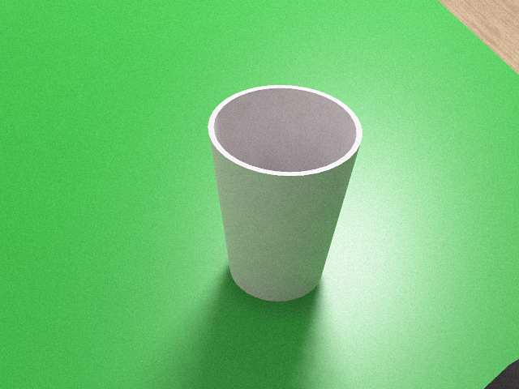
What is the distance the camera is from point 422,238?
1.687ft

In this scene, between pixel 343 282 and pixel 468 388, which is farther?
pixel 343 282

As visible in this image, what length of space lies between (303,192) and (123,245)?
0.494 ft

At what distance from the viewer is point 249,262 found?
17.72 inches

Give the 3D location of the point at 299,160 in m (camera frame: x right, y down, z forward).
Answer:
(0.024, -0.021, 0.475)

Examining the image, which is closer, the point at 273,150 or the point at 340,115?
the point at 340,115

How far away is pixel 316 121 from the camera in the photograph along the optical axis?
0.456 meters

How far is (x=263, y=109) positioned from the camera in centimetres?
45.6

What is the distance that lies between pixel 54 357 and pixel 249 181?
14.7 cm

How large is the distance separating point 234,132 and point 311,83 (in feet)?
0.705

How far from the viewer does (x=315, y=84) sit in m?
0.650

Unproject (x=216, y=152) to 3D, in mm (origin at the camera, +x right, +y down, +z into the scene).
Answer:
(-22, -22, 408)

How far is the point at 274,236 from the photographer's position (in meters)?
0.425

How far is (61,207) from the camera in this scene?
0.526m

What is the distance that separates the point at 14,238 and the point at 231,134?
162 millimetres

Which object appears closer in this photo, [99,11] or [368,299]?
[368,299]

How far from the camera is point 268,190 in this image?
15.74 inches
